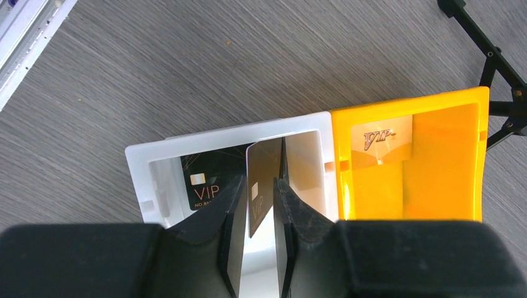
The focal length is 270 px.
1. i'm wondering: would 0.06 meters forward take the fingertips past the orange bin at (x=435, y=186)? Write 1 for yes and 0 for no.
1
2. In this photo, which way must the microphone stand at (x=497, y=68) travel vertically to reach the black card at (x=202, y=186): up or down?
Down
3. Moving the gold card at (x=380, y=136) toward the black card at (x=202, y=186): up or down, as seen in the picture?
Down
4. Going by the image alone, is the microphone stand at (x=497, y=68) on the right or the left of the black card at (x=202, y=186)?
Right
